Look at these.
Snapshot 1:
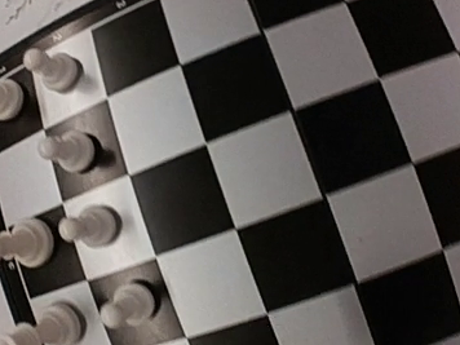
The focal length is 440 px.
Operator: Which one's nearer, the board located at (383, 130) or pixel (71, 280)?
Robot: the board located at (383, 130)
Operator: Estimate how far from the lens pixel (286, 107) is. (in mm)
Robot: 150 mm
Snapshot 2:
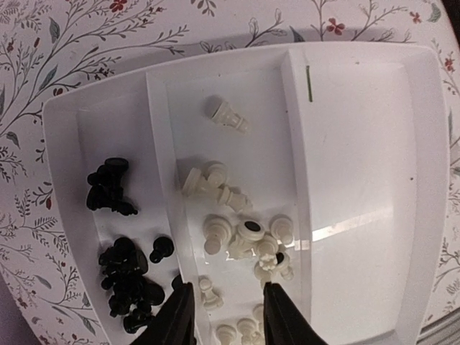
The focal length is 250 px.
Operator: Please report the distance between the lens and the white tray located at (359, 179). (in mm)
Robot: 156 mm
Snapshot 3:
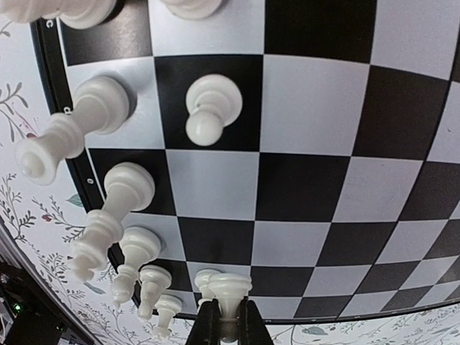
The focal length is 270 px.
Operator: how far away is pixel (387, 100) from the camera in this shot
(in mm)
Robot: 72 mm
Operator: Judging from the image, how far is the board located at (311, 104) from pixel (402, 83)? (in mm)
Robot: 31 mm
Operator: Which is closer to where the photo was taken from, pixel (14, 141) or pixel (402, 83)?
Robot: pixel (402, 83)
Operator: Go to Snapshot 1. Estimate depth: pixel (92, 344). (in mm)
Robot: 161 mm
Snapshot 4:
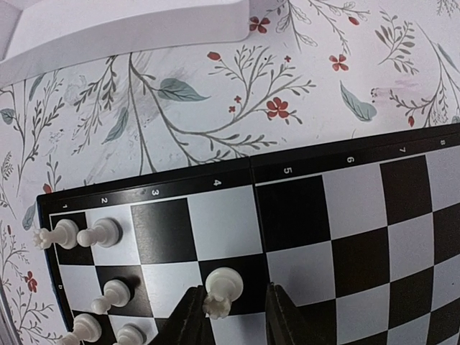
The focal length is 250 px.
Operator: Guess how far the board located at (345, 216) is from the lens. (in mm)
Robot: 106 mm
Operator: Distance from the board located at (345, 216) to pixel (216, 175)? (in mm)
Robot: 65 mm
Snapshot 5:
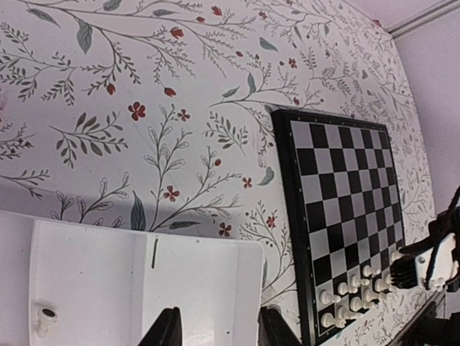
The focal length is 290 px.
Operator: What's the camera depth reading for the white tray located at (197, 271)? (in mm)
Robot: 243 mm
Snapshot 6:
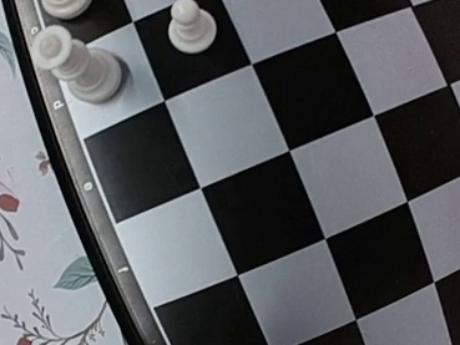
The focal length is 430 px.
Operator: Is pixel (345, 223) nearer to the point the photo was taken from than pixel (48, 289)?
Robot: yes
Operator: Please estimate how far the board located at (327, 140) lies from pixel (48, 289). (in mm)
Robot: 123 mm
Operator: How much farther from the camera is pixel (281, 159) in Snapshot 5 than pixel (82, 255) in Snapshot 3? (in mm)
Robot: 255 mm
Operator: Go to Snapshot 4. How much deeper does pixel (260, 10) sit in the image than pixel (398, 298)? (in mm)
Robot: 35 mm
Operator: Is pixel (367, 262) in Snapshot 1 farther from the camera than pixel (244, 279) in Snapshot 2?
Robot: no
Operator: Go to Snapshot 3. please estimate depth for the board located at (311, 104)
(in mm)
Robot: 76 mm
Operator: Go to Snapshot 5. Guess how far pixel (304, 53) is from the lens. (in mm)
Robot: 395 mm
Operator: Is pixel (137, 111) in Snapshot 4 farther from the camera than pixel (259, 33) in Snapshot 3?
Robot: yes
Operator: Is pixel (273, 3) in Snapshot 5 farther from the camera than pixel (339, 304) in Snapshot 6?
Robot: yes
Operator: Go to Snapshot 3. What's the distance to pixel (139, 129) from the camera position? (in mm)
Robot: 85 mm
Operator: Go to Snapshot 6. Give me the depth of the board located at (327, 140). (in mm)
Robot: 138 mm
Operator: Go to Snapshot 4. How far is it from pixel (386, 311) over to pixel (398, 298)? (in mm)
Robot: 9 mm
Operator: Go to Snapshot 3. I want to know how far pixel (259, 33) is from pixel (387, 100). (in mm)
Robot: 45 mm
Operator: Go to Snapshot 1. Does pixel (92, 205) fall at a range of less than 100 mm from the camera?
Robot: no
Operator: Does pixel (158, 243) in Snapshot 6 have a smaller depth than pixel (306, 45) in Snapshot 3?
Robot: no
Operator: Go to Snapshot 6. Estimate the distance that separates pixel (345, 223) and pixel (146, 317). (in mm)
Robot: 75 mm
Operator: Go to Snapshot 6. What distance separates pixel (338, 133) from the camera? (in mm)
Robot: 138 mm
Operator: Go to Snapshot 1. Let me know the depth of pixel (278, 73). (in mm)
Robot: 151 mm
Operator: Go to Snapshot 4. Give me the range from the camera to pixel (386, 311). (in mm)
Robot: 99 mm
